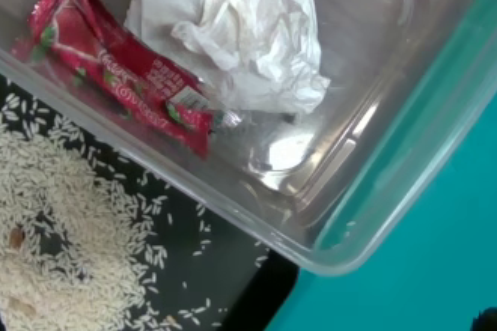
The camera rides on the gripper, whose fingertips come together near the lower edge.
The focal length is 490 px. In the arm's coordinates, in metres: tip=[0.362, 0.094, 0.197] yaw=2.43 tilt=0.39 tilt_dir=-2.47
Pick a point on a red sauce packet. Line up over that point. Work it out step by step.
Red sauce packet: at (76, 27)
Going straight down, the gripper lands at: (217, 219)
Gap right in the picture ≈ -0.072 m
Gap up in the picture ≈ 0.087 m
Picture right, in the arm's axes = (cos(yaw), sin(yaw)) = (cos(2.43), sin(2.43)) = (-0.757, 0.653)
Picture up, in the arm's axes = (-sin(yaw), cos(yaw)) = (-0.653, -0.757)
Move = gap right × picture right + gap up × picture up = -0.072 × (-0.757, 0.653) + 0.087 × (-0.653, -0.757) = (-0.002, -0.113) m
New position = tip + move = (0.362, 0.094) + (-0.002, -0.113) = (0.360, -0.019) m
Length of the move = √((-0.002)² + (-0.113)²) = 0.113 m
Lined up before the move (within 0.02 m)? 0.113 ≥ 0.02, so no
